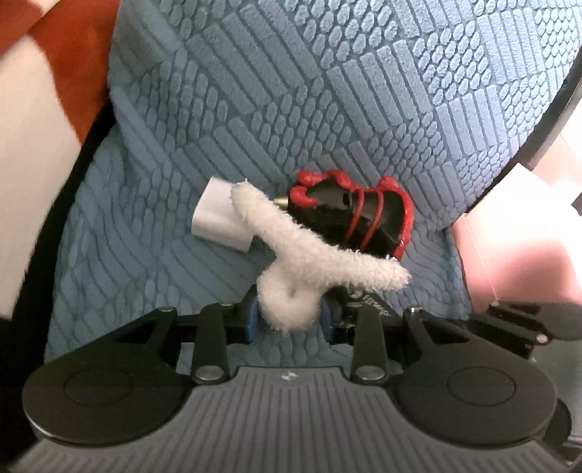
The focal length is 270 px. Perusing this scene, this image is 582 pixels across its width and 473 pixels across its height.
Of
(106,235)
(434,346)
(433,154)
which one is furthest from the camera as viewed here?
(433,154)

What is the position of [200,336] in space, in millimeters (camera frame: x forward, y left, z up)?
(78, 29, -33)

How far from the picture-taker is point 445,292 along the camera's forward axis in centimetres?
22.7

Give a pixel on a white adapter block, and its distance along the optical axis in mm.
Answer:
(214,215), 172 mm

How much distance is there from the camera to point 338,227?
0.183 meters

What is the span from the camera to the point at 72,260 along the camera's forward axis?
0.124m

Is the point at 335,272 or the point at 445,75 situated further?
the point at 445,75

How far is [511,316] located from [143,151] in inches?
10.38

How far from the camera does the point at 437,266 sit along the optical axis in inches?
9.59

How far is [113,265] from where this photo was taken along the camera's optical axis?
0.146 meters

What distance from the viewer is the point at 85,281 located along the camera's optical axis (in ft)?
0.421

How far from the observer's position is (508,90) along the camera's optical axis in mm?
151

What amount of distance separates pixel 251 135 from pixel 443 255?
0.714 feet

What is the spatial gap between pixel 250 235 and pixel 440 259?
19.3 cm

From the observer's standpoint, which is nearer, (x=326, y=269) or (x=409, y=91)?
(x=326, y=269)

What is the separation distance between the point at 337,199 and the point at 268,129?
0.066 metres

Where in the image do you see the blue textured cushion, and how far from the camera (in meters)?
(327, 91), 0.165 meters

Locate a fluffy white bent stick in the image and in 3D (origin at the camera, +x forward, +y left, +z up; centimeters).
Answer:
(309, 251), at (13.1, -0.8, -1.0)

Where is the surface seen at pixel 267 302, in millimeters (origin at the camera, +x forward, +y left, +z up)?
(134, 12, -36)

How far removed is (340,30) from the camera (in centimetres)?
13.3
